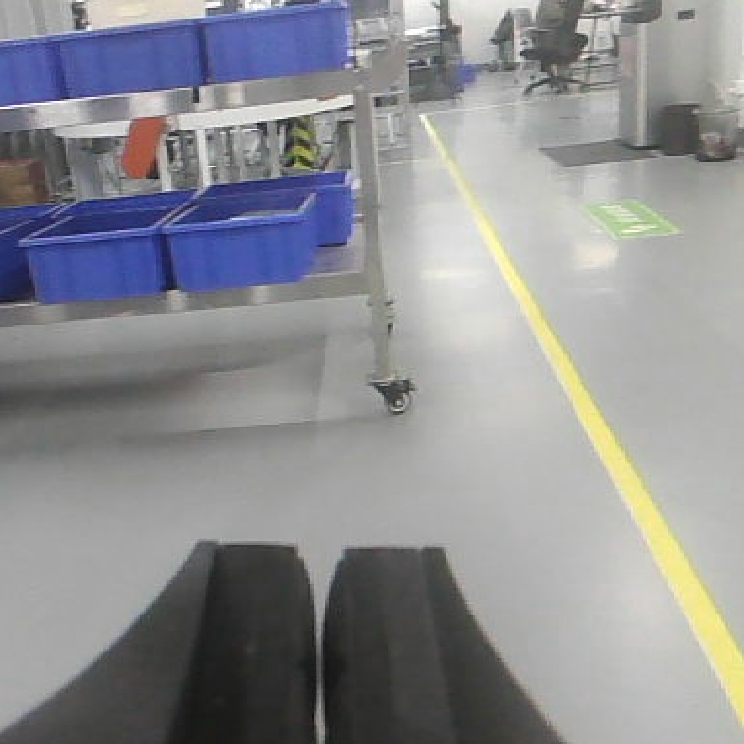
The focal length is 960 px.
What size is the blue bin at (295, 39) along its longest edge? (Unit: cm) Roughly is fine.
35
